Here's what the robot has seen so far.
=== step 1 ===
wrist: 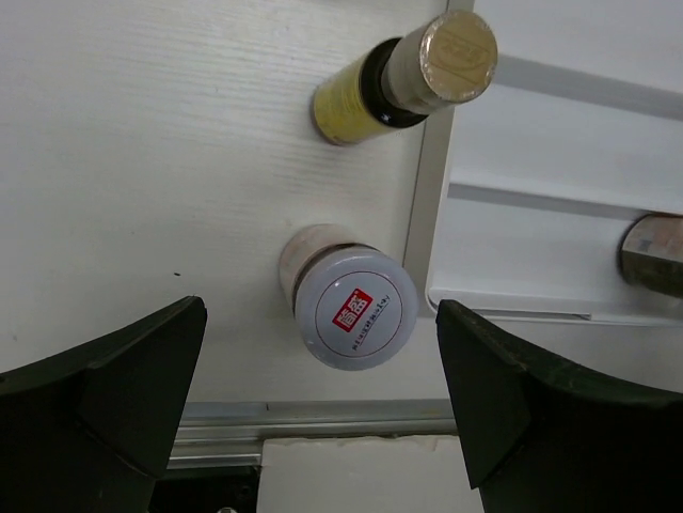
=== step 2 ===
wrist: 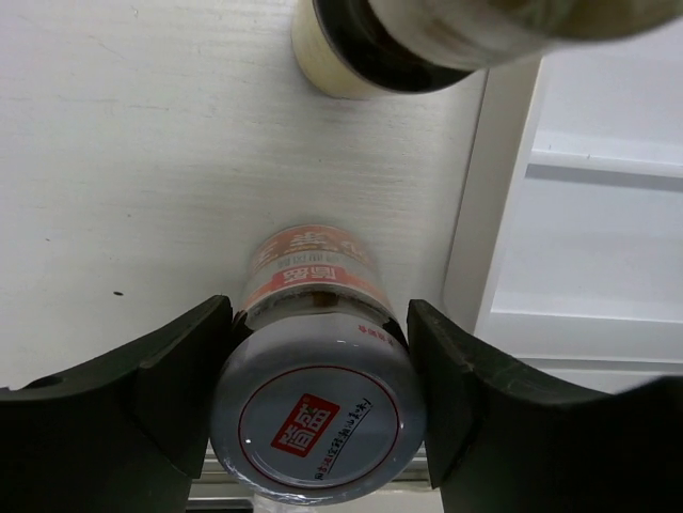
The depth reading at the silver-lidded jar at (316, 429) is 0.113 meters.
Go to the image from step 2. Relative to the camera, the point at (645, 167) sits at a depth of 0.187 meters.
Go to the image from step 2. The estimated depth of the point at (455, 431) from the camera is 0.089 meters.
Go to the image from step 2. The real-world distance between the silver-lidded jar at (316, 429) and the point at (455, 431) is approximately 0.040 meters.
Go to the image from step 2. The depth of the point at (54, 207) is 0.178 meters.
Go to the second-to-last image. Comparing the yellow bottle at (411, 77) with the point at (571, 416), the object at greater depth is the yellow bottle at (411, 77).
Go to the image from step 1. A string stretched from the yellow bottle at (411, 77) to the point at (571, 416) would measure 0.108 meters.
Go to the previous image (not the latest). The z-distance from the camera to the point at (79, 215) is 0.251 meters.
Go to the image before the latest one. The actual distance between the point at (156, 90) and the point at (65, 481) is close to 0.227 meters.
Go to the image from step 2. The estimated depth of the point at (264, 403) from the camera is 0.109 meters.
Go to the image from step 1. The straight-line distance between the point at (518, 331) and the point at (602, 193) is 0.125 meters.
